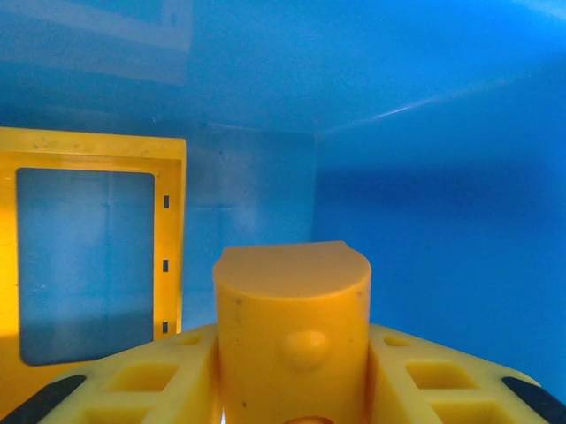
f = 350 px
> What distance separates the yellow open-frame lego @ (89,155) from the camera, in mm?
Approx. 98 mm.
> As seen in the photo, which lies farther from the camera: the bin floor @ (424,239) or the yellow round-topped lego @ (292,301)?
The bin floor.
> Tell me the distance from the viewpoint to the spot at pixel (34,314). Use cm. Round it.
Approx. 12 cm.
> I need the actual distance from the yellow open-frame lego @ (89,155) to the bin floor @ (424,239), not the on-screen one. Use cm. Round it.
Approx. 10 cm.
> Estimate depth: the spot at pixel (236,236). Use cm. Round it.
Approx. 14 cm.
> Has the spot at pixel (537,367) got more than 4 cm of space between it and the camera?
Yep.
